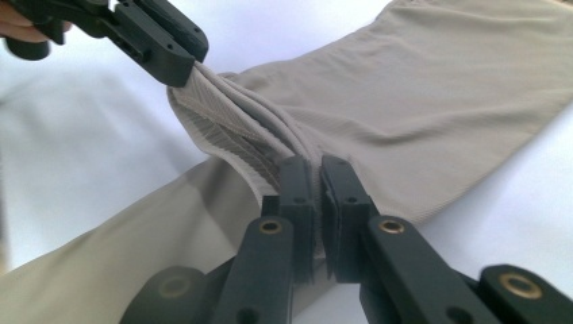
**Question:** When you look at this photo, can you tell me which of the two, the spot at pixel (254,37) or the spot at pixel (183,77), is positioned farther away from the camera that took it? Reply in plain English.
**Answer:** The spot at pixel (254,37) is the more distant one.

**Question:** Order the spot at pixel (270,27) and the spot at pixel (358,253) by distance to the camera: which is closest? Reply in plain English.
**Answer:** The spot at pixel (358,253) is closer.

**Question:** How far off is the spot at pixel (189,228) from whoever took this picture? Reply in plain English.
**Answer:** I'd estimate 0.177 metres.

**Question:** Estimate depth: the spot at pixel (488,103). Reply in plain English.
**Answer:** Maybe 0.220 metres.

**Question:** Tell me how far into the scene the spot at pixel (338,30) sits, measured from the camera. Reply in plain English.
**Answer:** Looks like 0.304 metres.

